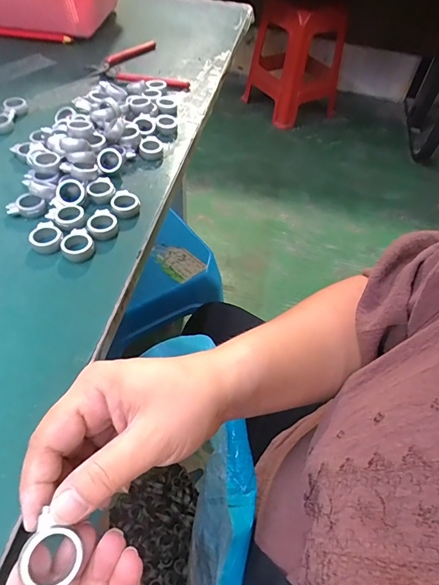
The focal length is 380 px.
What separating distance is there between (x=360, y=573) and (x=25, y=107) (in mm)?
539

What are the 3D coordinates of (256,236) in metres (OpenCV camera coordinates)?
(0.136, -0.205, 1.419)

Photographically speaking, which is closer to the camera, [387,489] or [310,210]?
[387,489]

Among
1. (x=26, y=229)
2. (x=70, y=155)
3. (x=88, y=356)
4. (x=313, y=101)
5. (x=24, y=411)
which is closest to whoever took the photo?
(x=24, y=411)

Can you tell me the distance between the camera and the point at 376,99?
2129 millimetres

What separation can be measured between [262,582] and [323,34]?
80.10 inches

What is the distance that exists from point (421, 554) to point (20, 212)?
0.374m

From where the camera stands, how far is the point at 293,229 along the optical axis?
57.52 inches

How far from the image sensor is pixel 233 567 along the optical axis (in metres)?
0.273

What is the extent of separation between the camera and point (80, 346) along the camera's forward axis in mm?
270

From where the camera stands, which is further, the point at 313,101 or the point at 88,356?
the point at 313,101

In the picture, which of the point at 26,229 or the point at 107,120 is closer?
the point at 26,229

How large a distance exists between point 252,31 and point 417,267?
190.3 centimetres

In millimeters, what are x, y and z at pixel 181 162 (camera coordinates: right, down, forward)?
(-41, -142, 422)

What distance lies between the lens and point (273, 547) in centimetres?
26.7

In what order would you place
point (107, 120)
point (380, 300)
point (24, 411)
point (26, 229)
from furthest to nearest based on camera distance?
point (107, 120)
point (26, 229)
point (380, 300)
point (24, 411)

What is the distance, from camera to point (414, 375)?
0.210 m

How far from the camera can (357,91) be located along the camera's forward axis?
7.140ft

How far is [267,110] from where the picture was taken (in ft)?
6.122

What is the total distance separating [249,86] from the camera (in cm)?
187.9

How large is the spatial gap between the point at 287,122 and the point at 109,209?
5.507 feet

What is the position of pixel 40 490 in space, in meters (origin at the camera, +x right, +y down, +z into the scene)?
(-0.084, 0.093, 0.177)

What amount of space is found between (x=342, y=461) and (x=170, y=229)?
21.97 inches
